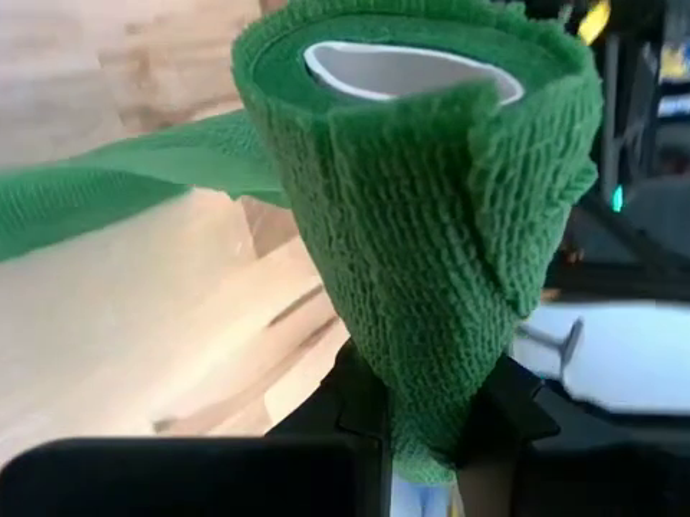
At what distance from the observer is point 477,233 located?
61 mm

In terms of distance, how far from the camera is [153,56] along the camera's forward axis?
237mm

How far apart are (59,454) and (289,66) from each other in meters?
0.057

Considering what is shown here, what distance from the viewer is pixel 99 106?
218 mm

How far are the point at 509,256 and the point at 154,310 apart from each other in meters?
0.225

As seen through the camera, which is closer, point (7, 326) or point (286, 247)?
point (7, 326)

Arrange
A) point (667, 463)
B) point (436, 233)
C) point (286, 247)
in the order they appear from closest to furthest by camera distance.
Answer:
point (667, 463) → point (436, 233) → point (286, 247)

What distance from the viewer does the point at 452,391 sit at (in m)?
0.074

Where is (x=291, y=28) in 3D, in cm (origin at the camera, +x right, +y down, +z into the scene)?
(-0.8, -3.6, 7.3)

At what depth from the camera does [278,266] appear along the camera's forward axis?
0.324m

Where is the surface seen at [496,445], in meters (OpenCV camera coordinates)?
(0.022, 0.027, 0.065)

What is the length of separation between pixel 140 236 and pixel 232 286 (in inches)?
2.72

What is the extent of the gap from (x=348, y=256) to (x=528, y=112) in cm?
3.0

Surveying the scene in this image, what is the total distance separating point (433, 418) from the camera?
0.078 metres

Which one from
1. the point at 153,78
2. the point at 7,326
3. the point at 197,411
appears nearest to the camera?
the point at 7,326

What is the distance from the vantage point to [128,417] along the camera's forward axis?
0.794 ft

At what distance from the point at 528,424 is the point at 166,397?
0.240m

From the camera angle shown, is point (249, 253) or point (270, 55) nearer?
point (270, 55)

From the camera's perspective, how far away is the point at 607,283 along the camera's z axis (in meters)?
0.533

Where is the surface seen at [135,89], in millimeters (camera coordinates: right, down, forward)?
(-102, -83, 231)

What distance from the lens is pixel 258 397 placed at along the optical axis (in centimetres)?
31.8

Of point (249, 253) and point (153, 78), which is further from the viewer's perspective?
point (249, 253)
